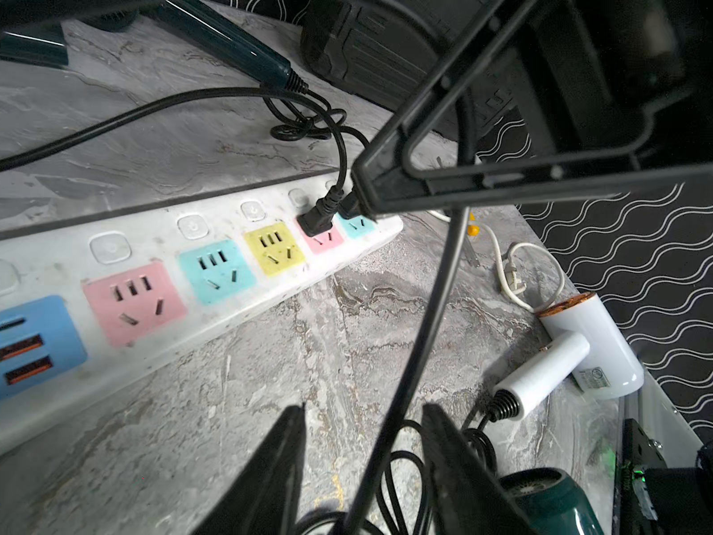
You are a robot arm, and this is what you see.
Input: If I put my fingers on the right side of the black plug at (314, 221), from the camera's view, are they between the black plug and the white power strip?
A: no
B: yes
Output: A: no
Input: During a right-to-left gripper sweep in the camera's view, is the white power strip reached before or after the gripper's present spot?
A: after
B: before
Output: A: after
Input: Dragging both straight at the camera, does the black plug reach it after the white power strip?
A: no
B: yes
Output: B: yes
